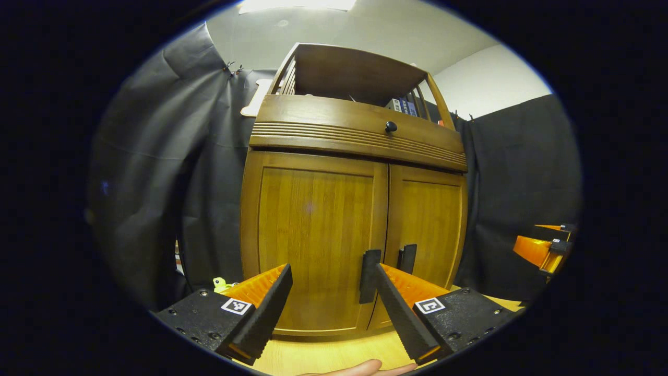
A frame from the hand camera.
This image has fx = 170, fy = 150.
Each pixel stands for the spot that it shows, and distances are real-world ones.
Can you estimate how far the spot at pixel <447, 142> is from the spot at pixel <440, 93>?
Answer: roughly 28.7 centimeters
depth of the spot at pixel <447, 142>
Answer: roughly 36.5 centimeters
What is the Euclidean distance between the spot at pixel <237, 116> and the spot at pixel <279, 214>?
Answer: roughly 65.8 centimeters
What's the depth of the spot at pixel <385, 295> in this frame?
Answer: roughly 10.0 centimeters
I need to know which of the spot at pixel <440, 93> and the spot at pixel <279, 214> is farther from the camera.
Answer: the spot at pixel <440, 93>
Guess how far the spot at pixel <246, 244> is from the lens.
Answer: roughly 24.6 centimeters
